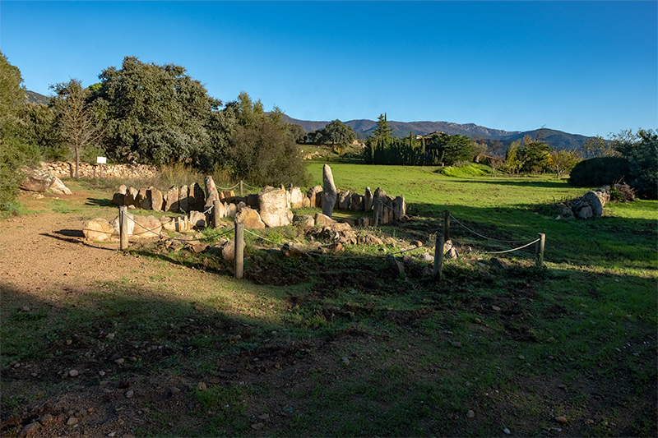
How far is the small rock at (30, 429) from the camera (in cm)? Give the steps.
Edges: (19, 436), (39, 422)
Physical size ≈ 19.2 cm
Size in pixels = √((39 − 19)² + (436 − 422)²) = 24 px
Focal length ≈ 420 px
Depth = focal length × physical size / size in pixels = 420 × 19.2 / 24 = 336.0 cm
